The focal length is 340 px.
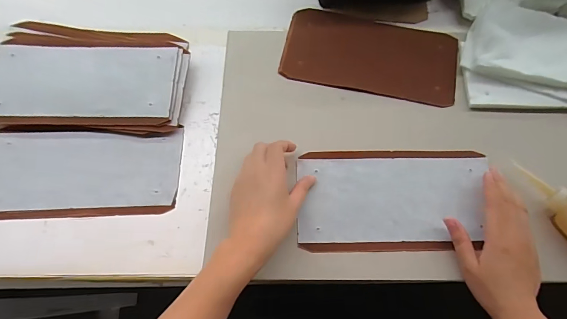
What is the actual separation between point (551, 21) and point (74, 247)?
687mm

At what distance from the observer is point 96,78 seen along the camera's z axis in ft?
1.590

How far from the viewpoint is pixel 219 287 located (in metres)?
0.332

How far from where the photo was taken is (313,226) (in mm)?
414

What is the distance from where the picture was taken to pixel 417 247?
0.392m

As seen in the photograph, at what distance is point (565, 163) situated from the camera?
419mm

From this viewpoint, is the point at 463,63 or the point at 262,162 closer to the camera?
the point at 262,162

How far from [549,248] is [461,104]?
213 millimetres

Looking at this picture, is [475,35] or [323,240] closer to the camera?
[323,240]

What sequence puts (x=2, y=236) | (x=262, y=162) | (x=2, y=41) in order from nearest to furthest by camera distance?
(x=262, y=162)
(x=2, y=236)
(x=2, y=41)

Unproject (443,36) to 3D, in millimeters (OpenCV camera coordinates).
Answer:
(244, -188, 496)

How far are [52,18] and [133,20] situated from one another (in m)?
0.120

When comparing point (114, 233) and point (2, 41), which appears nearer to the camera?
point (114, 233)

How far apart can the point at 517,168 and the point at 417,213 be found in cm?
13.8

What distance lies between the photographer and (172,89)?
18.64 inches

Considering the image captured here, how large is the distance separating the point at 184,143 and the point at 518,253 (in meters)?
0.426

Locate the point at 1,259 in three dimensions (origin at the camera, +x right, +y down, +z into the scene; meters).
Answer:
(-0.334, 0.119, 0.424)

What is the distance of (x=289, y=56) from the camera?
1.641 feet

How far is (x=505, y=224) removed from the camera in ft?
1.176

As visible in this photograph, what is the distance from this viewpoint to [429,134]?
0.452 meters

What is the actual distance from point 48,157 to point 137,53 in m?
0.179

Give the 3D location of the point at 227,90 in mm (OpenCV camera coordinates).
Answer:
(-80, -100, 491)

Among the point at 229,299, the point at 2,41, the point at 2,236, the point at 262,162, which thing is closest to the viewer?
the point at 229,299
